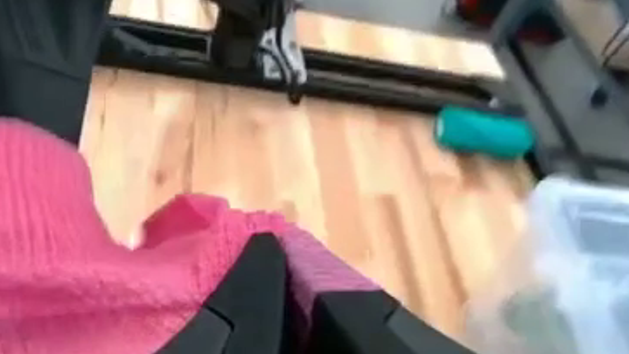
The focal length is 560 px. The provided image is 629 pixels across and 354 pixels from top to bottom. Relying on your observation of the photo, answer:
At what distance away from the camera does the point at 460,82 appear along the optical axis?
763 mm

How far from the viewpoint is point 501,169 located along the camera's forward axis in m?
0.70

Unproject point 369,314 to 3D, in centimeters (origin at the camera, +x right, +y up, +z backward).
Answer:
(0.7, -1.7, -7.3)

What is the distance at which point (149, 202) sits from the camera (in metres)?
0.50

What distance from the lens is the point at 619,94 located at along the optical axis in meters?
1.68

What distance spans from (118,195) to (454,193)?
1.191ft

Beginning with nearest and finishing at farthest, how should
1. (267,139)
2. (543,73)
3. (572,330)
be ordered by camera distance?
(572,330) → (267,139) → (543,73)

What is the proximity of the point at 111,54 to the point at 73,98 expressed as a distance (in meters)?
0.49

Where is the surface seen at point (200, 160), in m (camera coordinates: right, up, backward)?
(-0.117, 0.017, -0.555)

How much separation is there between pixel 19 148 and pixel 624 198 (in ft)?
1.45

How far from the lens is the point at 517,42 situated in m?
2.65

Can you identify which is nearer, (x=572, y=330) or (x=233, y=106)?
(x=572, y=330)

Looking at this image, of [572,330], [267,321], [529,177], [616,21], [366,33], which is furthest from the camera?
[616,21]

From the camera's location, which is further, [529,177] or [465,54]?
[465,54]

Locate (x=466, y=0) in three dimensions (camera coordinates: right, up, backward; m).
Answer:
(0.659, 0.780, -2.577)

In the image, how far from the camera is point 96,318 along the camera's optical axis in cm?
10.8

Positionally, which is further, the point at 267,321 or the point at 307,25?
the point at 307,25

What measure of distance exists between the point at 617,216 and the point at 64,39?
419 mm

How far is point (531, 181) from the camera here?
2.292 feet

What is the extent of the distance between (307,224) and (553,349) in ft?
0.73

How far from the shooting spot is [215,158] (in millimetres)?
563

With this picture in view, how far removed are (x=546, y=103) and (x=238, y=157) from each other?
6.874 ft

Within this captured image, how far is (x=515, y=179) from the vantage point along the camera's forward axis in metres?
0.69
